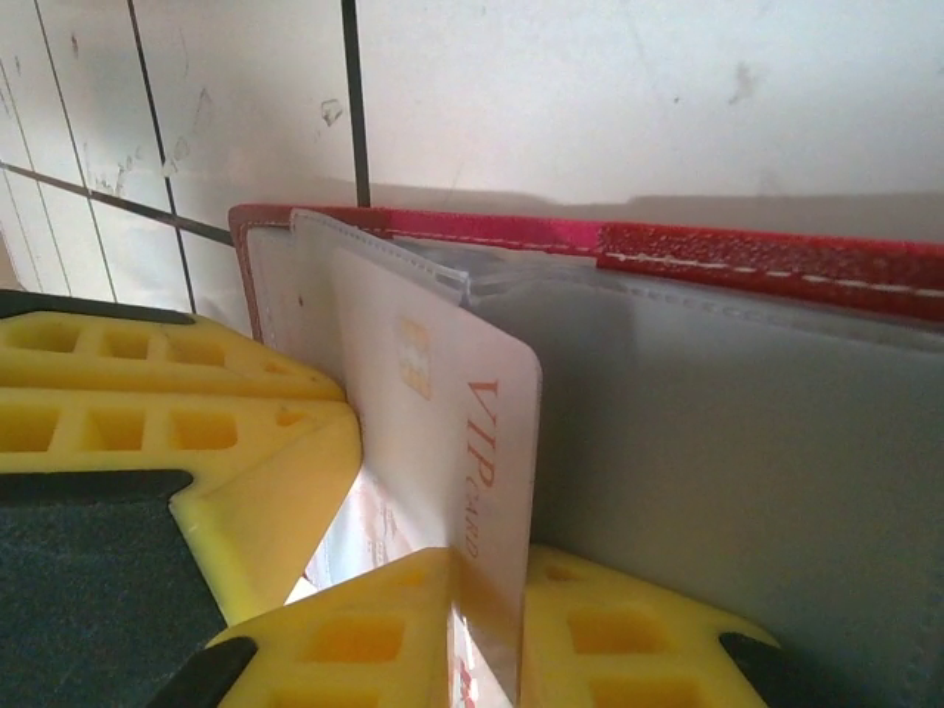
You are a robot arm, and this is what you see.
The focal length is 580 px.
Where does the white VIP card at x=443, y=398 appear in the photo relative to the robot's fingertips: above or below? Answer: above
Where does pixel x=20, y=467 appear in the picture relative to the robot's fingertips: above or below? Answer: above
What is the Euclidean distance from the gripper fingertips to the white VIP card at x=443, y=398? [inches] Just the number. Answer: 1.3
